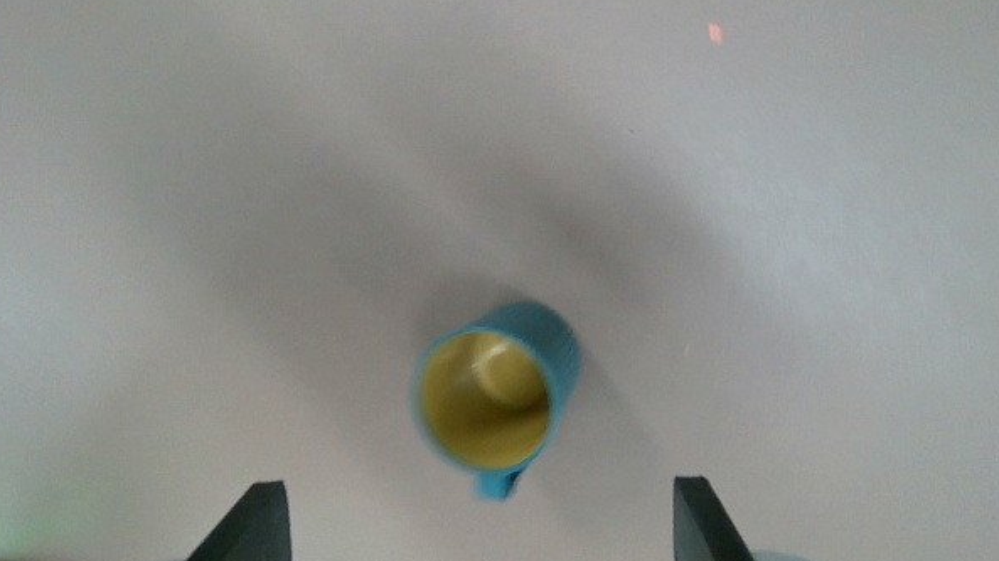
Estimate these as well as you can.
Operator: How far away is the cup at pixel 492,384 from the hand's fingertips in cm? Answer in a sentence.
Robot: It measures 27.5 cm.
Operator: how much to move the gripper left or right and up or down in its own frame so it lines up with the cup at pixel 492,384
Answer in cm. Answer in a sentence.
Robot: Go 0.8 cm left and 6.1 cm down.
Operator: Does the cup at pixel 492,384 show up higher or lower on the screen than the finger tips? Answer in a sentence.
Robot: In the 2D image, the cup at pixel 492,384 appears higher than the finger tips.
